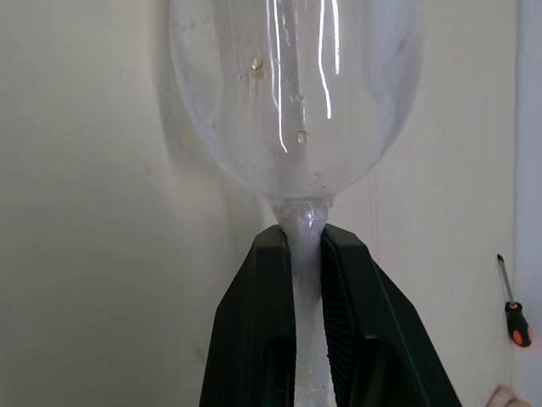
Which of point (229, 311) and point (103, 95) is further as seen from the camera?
point (103, 95)

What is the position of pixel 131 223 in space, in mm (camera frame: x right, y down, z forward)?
(-39, 6, 98)

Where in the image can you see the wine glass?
[291, 93]

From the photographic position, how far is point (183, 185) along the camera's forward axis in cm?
10.9

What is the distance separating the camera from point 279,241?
0.264ft

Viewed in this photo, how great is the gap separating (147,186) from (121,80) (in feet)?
0.102

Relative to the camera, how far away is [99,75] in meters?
0.091

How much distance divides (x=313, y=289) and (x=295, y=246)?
1.2 centimetres

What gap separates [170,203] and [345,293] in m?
0.063

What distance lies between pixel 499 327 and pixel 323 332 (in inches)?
19.54

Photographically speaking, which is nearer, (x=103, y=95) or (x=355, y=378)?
(x=355, y=378)

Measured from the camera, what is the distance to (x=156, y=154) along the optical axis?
0.103 metres

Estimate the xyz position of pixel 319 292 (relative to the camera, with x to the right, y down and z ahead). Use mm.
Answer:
(14, 23, 86)

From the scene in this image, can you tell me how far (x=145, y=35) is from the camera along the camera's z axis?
0.099m

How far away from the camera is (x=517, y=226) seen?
481mm

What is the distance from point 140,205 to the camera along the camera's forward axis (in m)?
0.100

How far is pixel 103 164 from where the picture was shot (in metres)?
0.093
